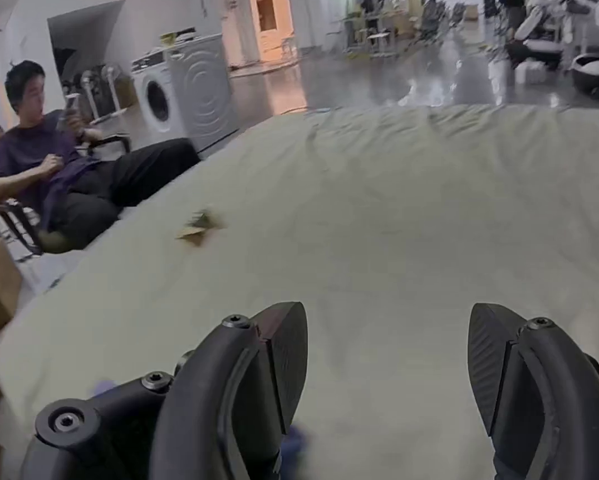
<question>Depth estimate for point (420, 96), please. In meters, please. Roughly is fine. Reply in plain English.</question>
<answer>The estimated depth of point (420, 96) from the camera is 2.67 m.</answer>
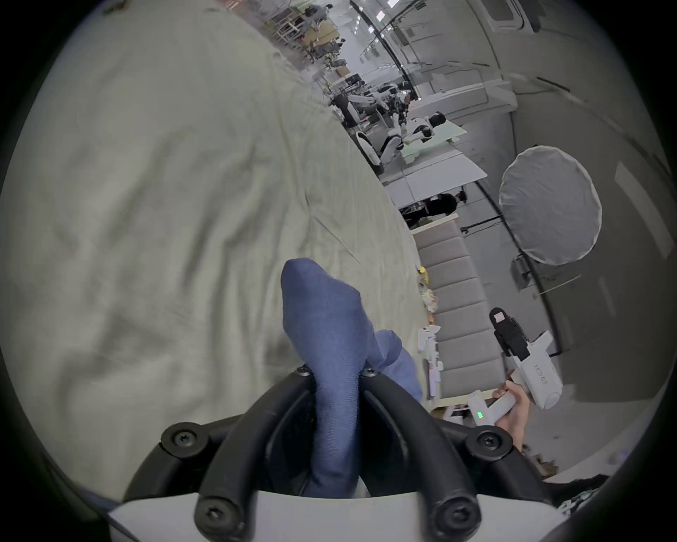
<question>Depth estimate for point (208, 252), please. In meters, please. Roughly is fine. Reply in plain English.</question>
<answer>The estimated depth of point (208, 252) from the camera is 0.16 m.</answer>
